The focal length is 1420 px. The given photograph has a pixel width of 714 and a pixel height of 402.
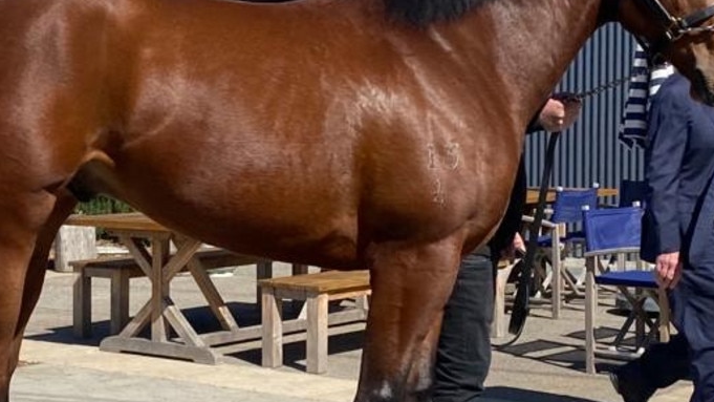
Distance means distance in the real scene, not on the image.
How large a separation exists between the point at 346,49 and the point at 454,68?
1.16 feet

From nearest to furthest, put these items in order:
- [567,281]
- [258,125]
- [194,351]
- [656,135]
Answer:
[258,125] < [656,135] < [194,351] < [567,281]

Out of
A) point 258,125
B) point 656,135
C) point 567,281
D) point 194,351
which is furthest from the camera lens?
point 567,281

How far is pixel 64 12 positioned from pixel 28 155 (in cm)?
45

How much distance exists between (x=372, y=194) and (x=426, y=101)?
0.34m

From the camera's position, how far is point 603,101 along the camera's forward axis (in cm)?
1476

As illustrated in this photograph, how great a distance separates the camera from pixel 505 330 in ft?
34.8

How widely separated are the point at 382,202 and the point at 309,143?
28 centimetres

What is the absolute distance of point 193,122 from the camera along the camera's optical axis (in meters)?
4.18

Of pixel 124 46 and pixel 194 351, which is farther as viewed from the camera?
pixel 194 351

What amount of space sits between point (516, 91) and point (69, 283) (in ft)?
32.9

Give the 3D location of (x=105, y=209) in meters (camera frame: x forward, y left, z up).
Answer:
(17.35, 3.10, -0.10)

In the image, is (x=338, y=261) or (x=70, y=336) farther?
(x=70, y=336)

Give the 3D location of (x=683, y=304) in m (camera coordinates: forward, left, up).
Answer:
(6.56, -1.50, -0.48)

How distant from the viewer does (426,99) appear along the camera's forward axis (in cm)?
432

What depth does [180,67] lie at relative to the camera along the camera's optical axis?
4.21 metres

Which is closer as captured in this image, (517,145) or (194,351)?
(517,145)

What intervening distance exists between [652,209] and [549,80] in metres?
1.98

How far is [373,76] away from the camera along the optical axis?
431 centimetres

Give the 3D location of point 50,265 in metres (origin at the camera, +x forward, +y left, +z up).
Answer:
(14.88, 3.25, -0.68)

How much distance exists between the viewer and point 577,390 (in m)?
8.43

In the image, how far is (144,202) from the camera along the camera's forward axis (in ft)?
14.2

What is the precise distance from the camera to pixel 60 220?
4.48m
